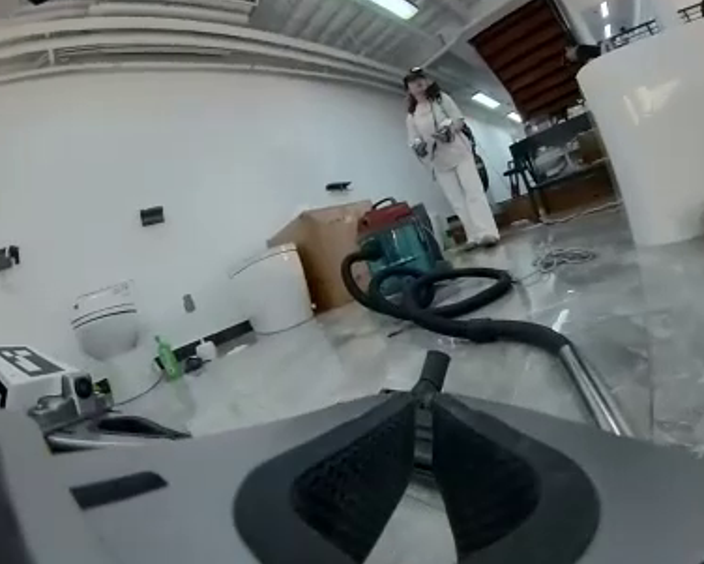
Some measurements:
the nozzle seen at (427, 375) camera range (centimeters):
39.8
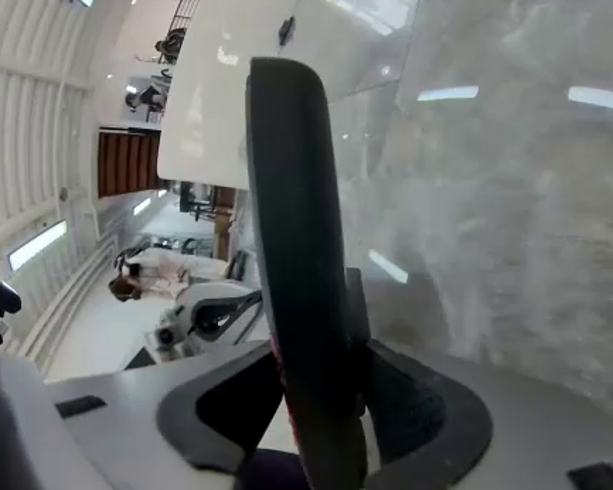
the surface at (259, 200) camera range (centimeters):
8.1
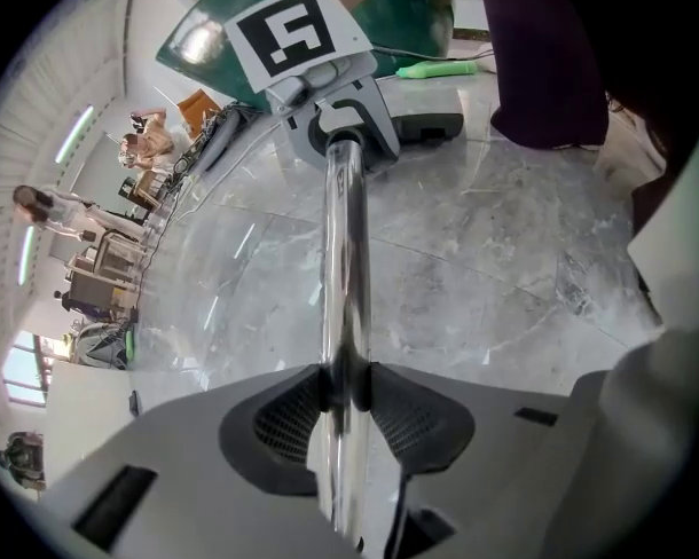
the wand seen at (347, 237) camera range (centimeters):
11.8
